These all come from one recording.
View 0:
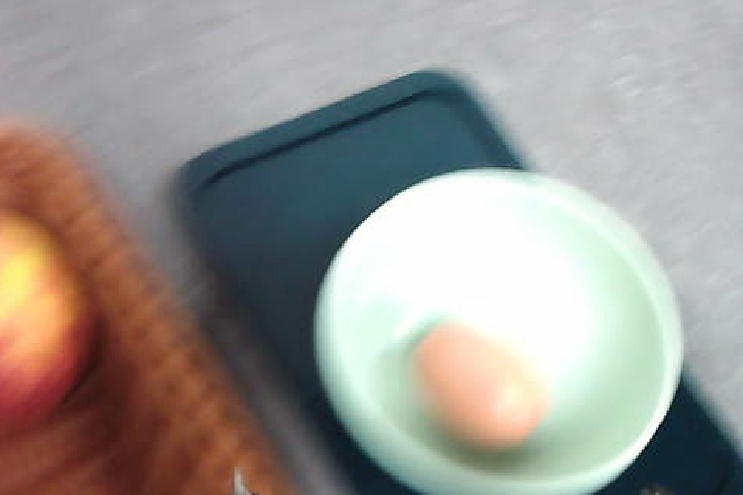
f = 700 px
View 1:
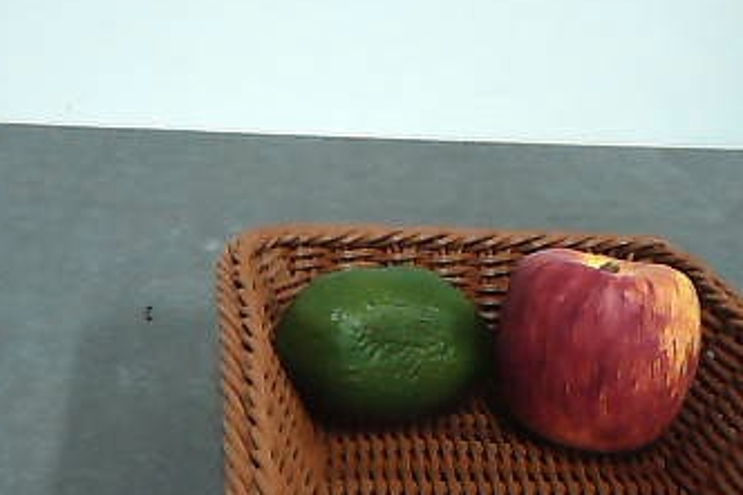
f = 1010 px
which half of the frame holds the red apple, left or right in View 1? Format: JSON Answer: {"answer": "right"}
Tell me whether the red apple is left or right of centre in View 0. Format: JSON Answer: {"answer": "left"}
